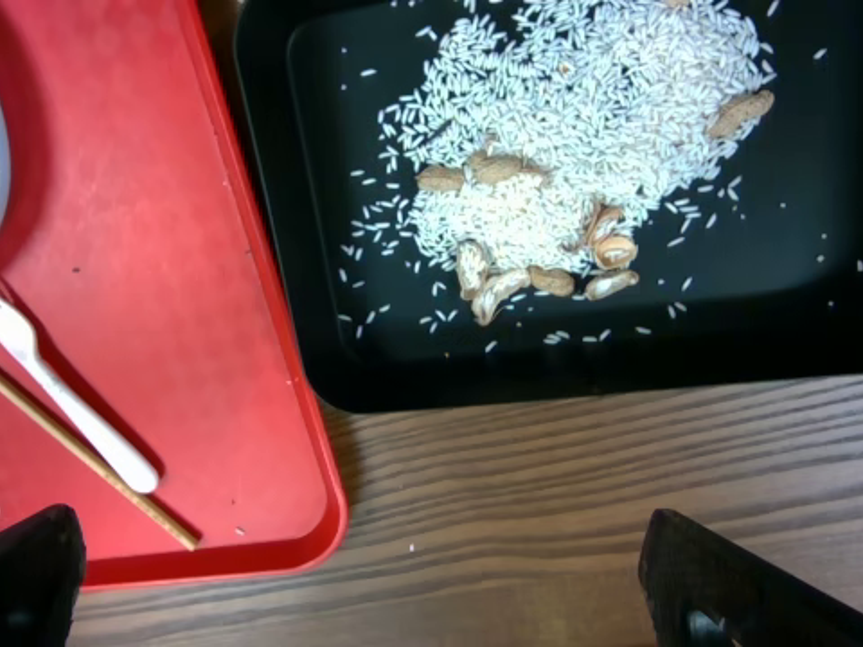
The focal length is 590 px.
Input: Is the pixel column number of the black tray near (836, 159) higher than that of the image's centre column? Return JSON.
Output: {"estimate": "yes"}
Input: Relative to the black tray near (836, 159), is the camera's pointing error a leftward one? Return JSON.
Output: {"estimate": "yes"}
